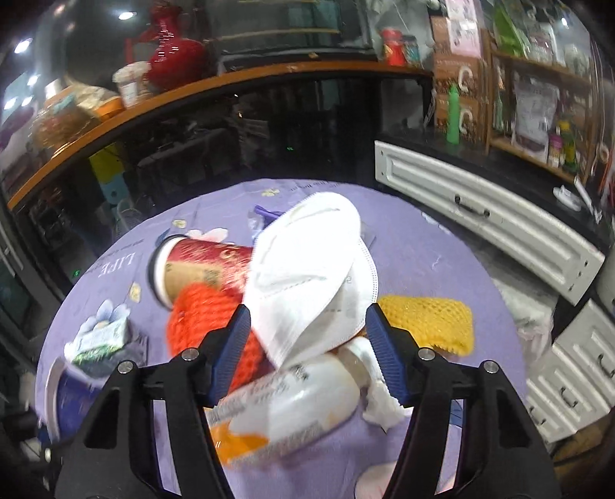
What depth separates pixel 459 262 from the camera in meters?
0.26

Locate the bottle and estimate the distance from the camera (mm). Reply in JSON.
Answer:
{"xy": [291, 402], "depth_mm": 124}

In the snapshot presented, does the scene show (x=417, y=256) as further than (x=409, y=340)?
Yes

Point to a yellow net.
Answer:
(430, 323)

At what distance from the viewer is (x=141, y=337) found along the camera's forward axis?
21.8cm

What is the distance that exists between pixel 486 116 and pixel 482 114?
1.5 centimetres

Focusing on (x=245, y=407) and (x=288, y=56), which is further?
(x=288, y=56)

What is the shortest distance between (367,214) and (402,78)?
2.655ft

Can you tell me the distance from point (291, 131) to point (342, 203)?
4.679 ft

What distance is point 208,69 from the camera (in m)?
0.59

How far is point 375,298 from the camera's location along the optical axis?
0.18 metres

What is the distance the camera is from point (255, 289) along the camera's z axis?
16.6 centimetres

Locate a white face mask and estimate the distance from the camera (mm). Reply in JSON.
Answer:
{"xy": [308, 276], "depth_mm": 128}

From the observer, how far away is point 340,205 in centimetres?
15.0

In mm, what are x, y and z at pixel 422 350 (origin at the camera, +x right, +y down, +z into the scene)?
(42, 37, 73)

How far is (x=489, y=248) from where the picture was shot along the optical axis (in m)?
0.61

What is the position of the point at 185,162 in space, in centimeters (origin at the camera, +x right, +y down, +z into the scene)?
(-80.5, -56.3, 133.6)

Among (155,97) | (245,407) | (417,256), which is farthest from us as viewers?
(155,97)

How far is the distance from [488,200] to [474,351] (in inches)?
17.86

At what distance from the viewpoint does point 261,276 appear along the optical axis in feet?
0.55
